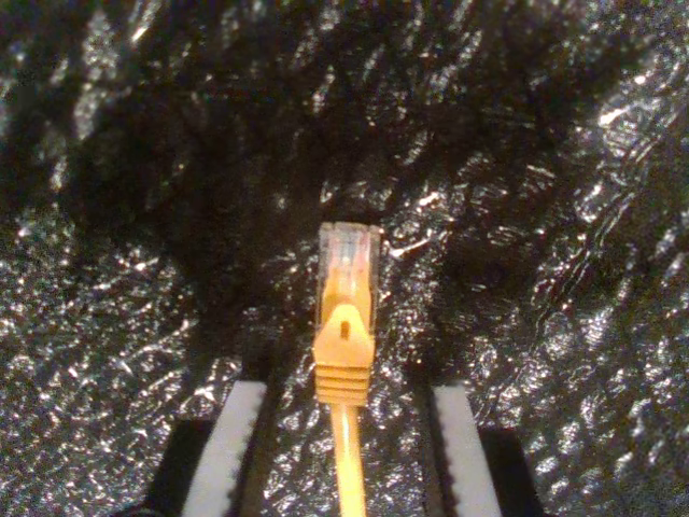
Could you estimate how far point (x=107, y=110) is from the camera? Around 109 mm.
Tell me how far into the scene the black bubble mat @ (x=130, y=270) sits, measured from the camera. 127 mm from the camera.
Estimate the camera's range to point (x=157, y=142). Around 113 mm.
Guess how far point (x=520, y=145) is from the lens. Close to 119 mm.
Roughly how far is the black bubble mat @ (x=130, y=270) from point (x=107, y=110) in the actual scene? 33 mm
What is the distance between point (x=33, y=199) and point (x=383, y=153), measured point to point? Estimated: 62 mm.
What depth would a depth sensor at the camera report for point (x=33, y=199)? Approximately 116 mm.
